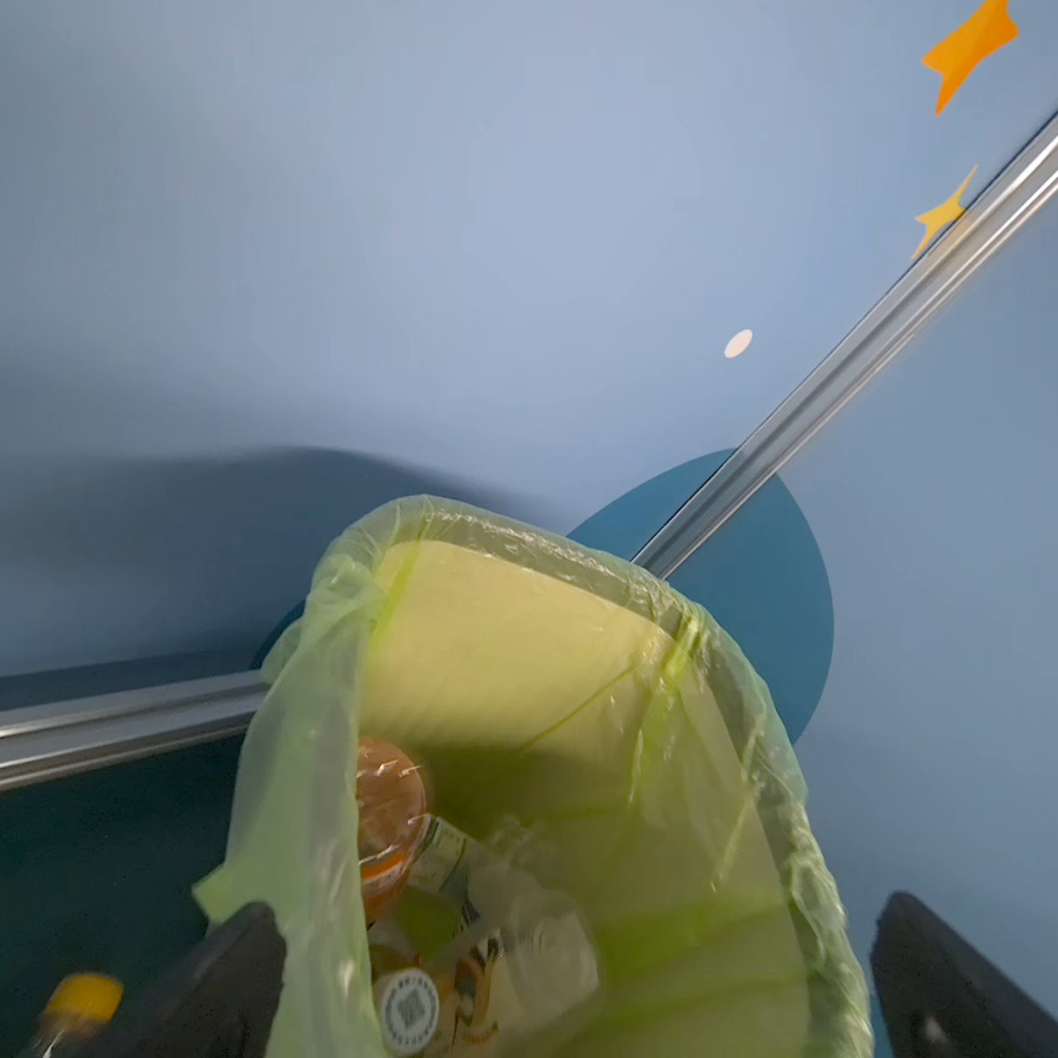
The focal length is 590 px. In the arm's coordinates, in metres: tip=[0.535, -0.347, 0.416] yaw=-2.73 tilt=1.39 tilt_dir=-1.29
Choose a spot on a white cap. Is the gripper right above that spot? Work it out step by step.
White cap: at (409, 1004)
Where the gripper would land: (378, 1046)
Gap right in the image ≈ 0.066 m
Gap up in the image ≈ 0.055 m
Image right, in the arm's axes = (cos(yaw), sin(yaw)) = (cos(-2.73), sin(-2.73)) = (-0.916, -0.400)
Image up, in the arm's axes = (-sin(yaw), cos(yaw)) = (0.400, -0.916)
Move = gap right × image right + gap up × image up = 0.066 × (-0.916, -0.400) + 0.055 × (0.400, -0.916) = (-0.038, -0.077) m
Goal = tip + move = (0.535, -0.347) + (-0.038, -0.077) = (0.497, -0.424) m
Length of the move = √((-0.038)² + (-0.077)²) = 0.086 m
Lined up (within 0.02 m)? 0.086 ≥ 0.02, so no
